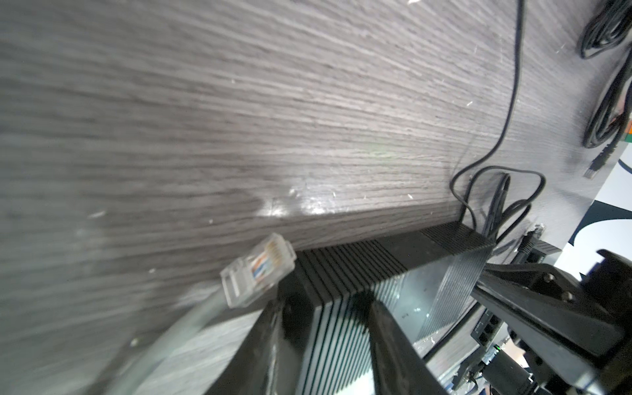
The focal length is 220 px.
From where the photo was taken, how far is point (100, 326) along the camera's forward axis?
0.223 feet

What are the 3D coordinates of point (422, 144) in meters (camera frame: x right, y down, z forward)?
(0.051, -0.021, 0.114)

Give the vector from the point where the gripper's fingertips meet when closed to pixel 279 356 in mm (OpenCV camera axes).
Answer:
(-18, 16, 0)

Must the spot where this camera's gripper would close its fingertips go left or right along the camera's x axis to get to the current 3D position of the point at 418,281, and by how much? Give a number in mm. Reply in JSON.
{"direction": "right", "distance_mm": 47}

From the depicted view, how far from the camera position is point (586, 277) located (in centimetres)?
17.0

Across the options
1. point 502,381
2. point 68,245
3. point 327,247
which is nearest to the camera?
point 68,245

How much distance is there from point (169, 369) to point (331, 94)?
11.7cm

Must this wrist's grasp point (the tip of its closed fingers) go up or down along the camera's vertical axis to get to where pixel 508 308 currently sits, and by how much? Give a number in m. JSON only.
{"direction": "down", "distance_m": 0.028}

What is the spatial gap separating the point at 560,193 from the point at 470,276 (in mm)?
293

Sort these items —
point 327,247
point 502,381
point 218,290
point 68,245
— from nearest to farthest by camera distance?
point 68,245 < point 218,290 < point 327,247 < point 502,381

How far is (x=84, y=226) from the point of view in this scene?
0.057 m

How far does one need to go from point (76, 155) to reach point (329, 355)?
99 millimetres

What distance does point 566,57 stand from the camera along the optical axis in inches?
6.34

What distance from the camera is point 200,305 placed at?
8.3 centimetres

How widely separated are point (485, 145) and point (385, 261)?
10.9cm

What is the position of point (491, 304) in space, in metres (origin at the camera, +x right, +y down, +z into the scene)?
(0.121, 0.078, 0.160)

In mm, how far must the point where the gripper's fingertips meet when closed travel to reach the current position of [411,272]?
45

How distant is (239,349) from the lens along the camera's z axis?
0.220ft

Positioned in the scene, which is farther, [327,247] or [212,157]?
[327,247]

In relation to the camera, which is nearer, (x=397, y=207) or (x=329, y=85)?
(x=329, y=85)

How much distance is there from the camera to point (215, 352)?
96 millimetres

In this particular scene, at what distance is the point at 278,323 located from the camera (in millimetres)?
87

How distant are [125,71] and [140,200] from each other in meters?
0.031

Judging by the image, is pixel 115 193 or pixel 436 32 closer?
pixel 115 193

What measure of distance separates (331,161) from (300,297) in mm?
50

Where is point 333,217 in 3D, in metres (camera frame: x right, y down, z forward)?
(0.005, 0.012, 0.101)

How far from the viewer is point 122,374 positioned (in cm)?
7.8
